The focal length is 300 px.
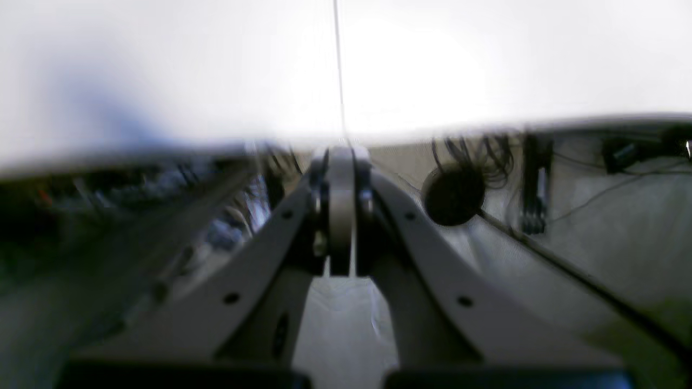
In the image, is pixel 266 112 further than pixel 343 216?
Yes

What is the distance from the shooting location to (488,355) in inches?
1.81

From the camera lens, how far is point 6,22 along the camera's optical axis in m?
0.146

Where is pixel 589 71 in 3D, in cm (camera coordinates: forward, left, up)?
(20.3, -16.7, 8.6)

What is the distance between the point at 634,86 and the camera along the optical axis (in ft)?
0.692

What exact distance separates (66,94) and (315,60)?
0.137 m

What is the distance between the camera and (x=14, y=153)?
16.4cm

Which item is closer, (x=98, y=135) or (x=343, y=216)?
(x=343, y=216)

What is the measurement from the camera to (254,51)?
167 mm

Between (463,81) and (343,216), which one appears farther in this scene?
(463,81)

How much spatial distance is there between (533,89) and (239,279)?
22.1cm

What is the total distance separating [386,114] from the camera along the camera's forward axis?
190 millimetres

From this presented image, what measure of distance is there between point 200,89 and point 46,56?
7.7 cm

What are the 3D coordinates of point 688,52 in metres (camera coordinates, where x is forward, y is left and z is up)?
(0.210, -0.250, 0.104)

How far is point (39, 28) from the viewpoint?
14.9 centimetres

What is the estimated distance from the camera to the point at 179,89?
167 millimetres

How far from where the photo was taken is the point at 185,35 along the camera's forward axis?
0.159 metres

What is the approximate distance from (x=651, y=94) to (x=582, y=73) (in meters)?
0.064

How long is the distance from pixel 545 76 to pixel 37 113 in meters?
0.308

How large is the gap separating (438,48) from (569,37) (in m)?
0.093

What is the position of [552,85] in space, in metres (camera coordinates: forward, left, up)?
(0.201, -0.140, 0.075)
